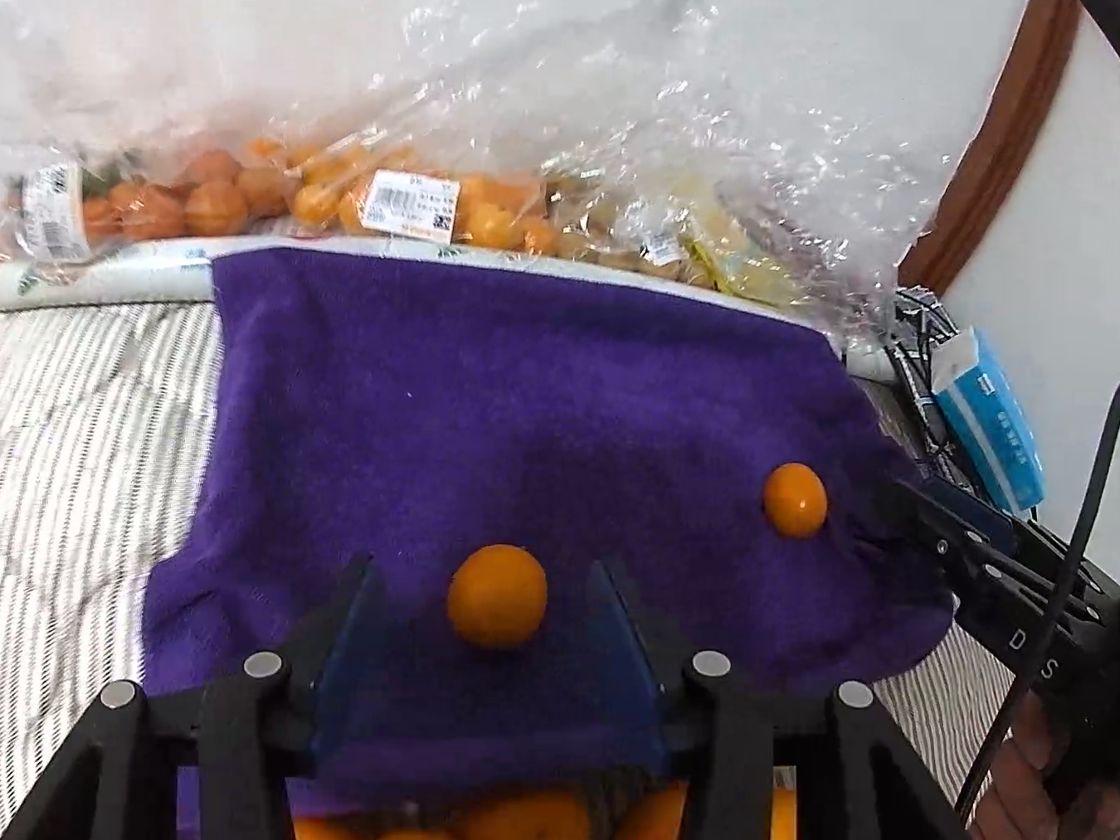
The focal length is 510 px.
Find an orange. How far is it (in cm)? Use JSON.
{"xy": [496, 596], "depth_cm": 14.9}
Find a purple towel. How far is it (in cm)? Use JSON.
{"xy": [494, 401], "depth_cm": 22.7}
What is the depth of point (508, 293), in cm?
23.7
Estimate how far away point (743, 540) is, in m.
0.212
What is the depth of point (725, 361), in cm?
27.5
